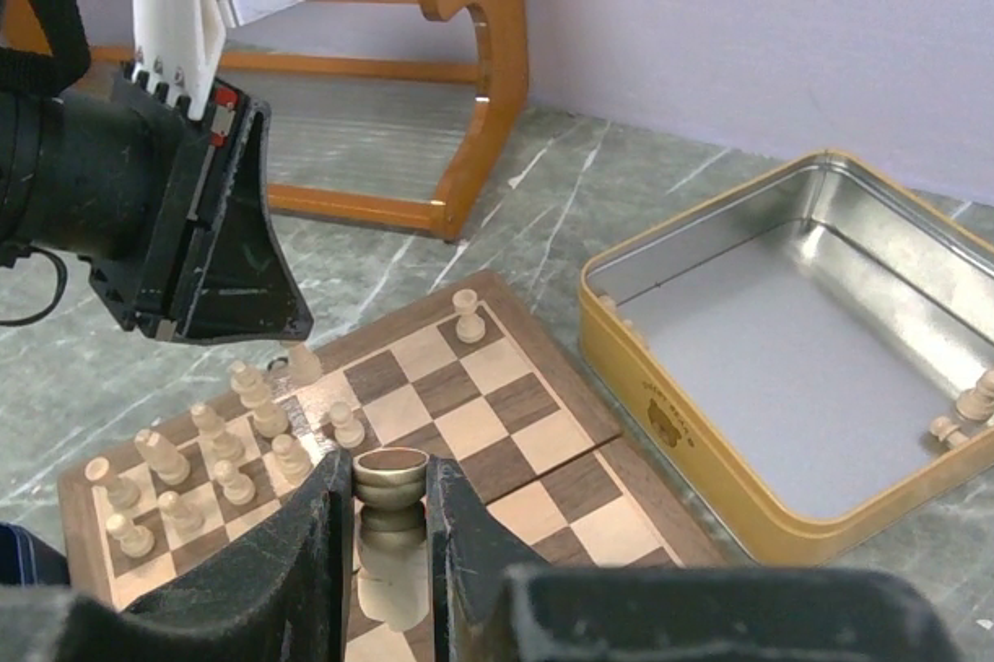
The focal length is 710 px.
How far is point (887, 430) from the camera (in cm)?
36.0
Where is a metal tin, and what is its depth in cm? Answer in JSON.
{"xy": [799, 317], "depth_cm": 40.9}
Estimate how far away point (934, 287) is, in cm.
39.0
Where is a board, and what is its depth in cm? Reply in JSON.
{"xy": [483, 402], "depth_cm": 38.5}
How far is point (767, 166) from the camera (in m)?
0.491
